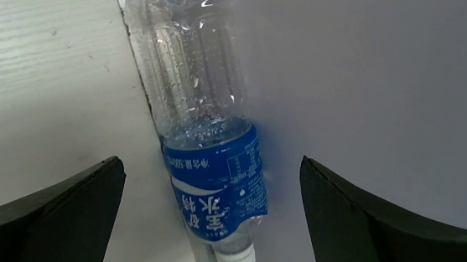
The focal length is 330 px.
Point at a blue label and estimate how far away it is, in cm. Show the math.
Position in the image: (218, 180)
Edges: (176, 197), (262, 176)
Span in pixels = √((262 - 176)² + (197 - 176)²) = 89 px
Actual span ≈ 6.1 cm
Depth = focal length × actual span / span in pixels = 330 × 6.1 / 89 = 22.6 cm
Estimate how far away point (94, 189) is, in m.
0.117
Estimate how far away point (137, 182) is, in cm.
21.9
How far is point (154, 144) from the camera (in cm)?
22.5
